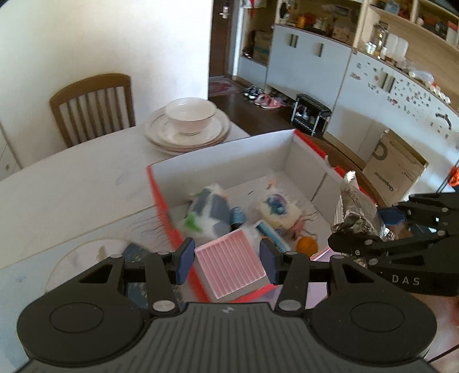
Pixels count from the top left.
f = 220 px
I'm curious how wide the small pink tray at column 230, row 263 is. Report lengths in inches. 1.6 in
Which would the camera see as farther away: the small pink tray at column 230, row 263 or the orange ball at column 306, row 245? The orange ball
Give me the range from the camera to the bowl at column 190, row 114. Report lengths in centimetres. 42.8 cm
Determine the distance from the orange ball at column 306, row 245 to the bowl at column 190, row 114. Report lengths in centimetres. 33.8 cm
